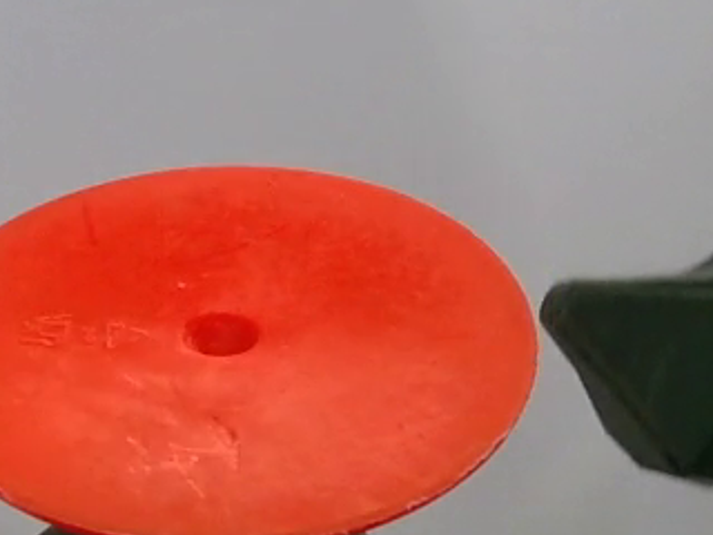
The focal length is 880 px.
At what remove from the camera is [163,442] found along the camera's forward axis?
0.293 feet

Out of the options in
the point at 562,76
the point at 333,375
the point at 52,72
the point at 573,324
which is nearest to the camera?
the point at 333,375

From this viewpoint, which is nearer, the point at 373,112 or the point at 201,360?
the point at 201,360

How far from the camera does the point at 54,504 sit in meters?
0.081

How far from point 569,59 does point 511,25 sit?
51 mm

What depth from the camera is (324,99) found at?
0.725m

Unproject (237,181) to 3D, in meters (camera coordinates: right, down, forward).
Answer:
(-0.018, -0.013, 0.132)

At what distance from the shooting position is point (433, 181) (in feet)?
2.361

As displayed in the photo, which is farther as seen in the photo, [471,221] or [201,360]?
[471,221]

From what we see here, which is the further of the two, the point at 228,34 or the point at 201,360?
the point at 228,34

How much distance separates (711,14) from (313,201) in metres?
0.625

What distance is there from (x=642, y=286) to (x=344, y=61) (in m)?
0.499

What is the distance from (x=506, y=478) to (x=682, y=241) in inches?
9.03

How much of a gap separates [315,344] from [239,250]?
0.070ft

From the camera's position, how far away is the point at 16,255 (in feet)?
0.372

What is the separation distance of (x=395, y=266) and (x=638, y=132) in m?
0.616

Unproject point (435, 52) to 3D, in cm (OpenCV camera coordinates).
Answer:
(6.0, -16.7, 70.5)

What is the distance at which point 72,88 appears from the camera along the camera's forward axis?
760 mm

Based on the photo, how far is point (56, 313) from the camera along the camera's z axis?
10.4 centimetres

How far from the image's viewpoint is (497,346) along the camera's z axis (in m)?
0.105

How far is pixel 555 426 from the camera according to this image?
0.706 metres

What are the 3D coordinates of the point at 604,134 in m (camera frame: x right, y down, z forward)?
(0.187, -0.099, 0.693)

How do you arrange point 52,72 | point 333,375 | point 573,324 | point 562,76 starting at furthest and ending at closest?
point 52,72 > point 562,76 > point 573,324 > point 333,375
